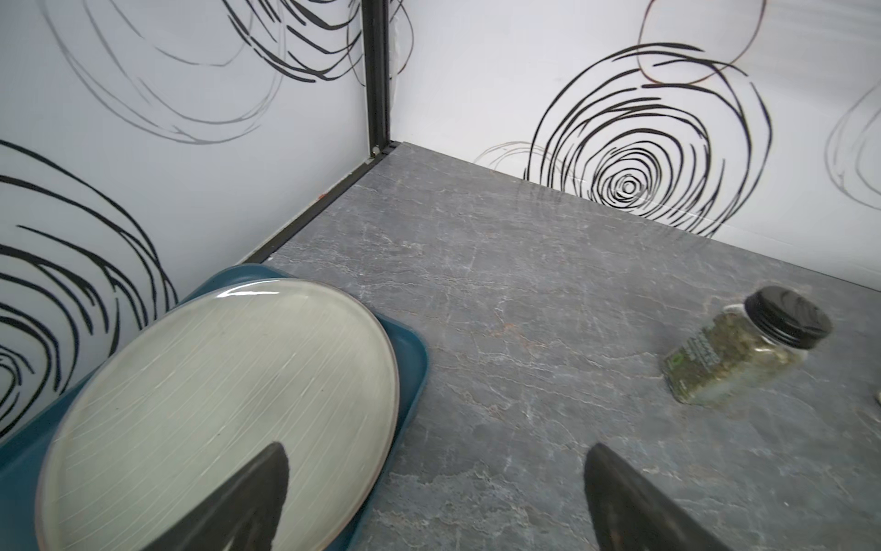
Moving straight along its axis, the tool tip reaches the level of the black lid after 11.0cm.
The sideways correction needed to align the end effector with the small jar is 22.3cm to the right.
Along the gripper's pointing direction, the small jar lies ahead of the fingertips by 10.9cm.
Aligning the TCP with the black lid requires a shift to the right.
